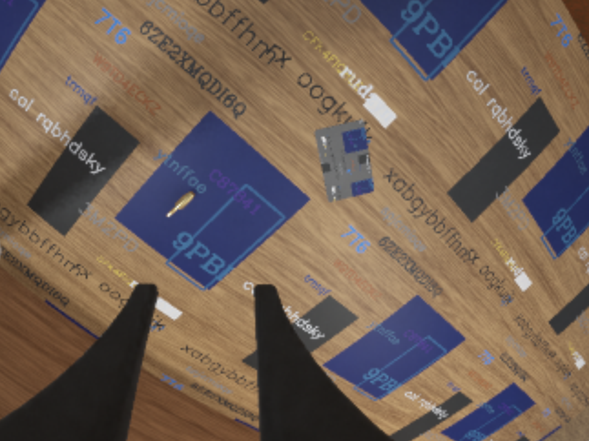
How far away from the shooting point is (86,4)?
342 mm

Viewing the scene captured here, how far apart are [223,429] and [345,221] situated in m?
0.400

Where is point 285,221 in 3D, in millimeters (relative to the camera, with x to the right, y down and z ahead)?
(-10, 1, 479)

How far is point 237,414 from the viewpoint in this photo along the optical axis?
0.648 m

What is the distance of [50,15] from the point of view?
342 millimetres

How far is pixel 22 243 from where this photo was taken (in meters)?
0.466

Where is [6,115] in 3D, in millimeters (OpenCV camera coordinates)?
(-324, -110, 386)

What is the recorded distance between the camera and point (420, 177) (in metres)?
0.469

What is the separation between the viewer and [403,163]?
0.458m

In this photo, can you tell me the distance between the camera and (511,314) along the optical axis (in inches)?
23.59

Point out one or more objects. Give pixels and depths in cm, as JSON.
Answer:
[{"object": "card", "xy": [345, 161], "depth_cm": 44.9}, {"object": "plug", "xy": [183, 203], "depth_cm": 44.6}]

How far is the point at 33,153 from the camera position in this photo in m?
0.411
